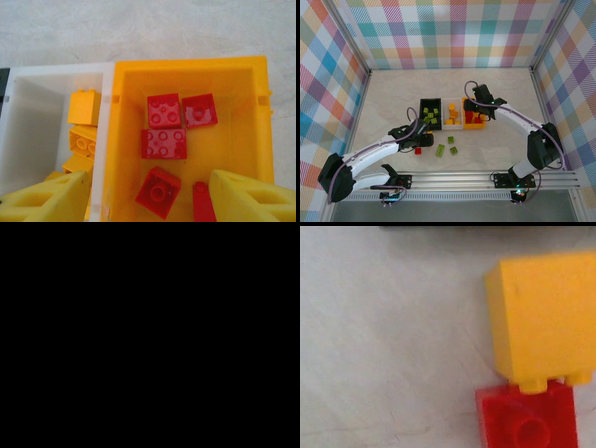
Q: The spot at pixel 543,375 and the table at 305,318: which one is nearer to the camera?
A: The spot at pixel 543,375
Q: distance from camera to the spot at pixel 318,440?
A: About 5.6 inches
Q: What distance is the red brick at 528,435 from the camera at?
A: About 5.0 inches
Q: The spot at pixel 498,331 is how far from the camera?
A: About 5.1 inches
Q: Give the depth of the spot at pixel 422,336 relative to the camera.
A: About 5.7 inches
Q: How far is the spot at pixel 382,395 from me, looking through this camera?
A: About 5.6 inches
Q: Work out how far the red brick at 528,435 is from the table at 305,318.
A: About 3.5 inches
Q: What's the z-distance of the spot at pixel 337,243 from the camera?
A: About 5.5 inches
